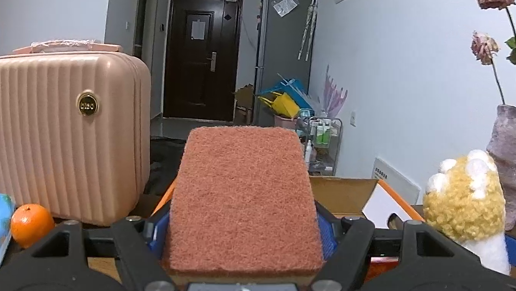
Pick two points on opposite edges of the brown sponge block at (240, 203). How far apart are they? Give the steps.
Physical size ≈ 6.6 cm
Opposite edges: (171, 203), (314, 203)
Apparent size = 314 - 171 = 143 px
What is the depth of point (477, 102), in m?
0.689
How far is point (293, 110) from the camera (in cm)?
244.1
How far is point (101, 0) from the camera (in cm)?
214.4
